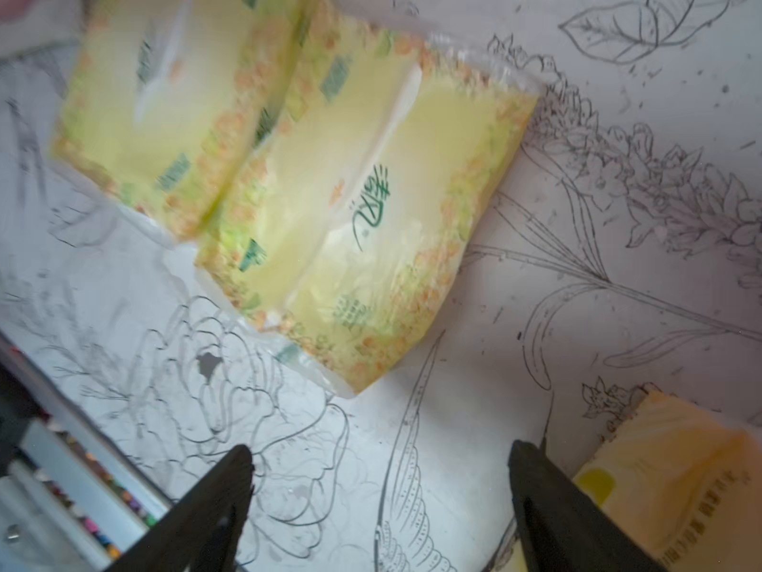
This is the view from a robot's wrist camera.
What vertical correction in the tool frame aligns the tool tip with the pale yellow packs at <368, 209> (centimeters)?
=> up by 5.4 centimeters
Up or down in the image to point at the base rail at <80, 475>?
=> down
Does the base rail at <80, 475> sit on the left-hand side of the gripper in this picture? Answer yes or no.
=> yes
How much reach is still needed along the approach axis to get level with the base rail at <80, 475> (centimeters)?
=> 6.0 centimeters
